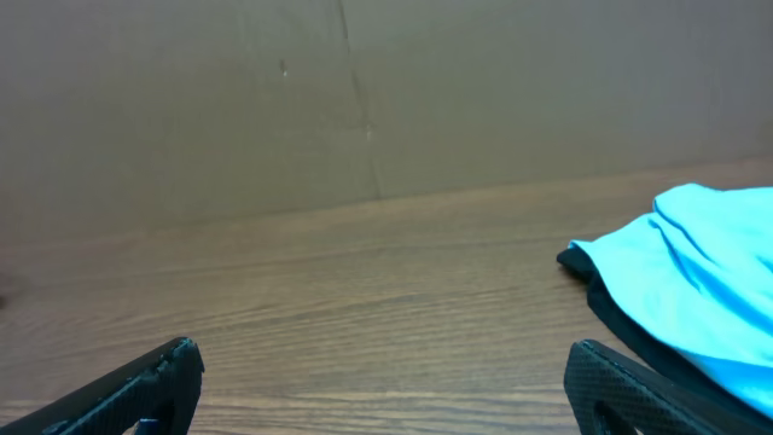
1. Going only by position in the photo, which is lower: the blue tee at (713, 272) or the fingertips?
The fingertips are lower in the photo.
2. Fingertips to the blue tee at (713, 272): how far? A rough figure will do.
I estimate 14 in.
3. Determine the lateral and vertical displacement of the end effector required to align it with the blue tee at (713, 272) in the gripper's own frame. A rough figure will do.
You'd move 11 in right and 4 in down.
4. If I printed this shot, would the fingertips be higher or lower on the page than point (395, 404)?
The fingertips are higher in the shot.
